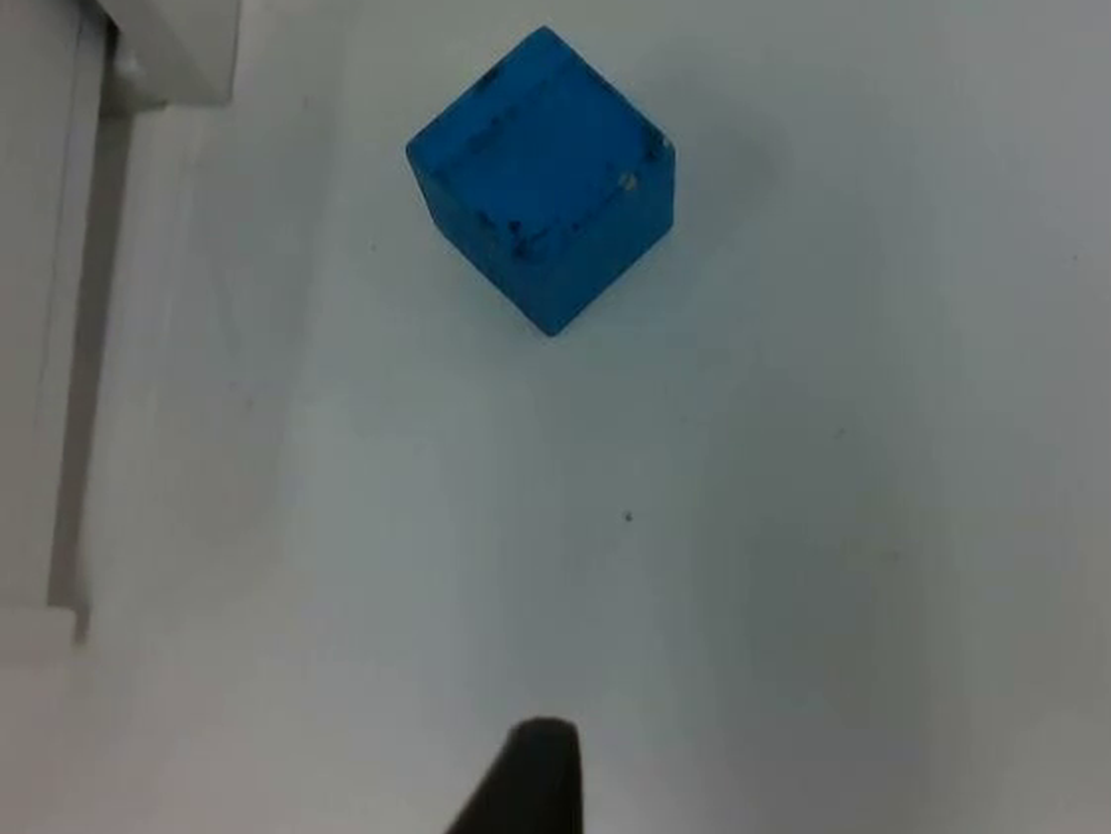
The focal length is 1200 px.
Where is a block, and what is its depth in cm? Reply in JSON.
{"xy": [541, 177], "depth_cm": 30.3}
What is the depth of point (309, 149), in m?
0.362
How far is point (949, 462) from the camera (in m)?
0.334
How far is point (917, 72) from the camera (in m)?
0.362
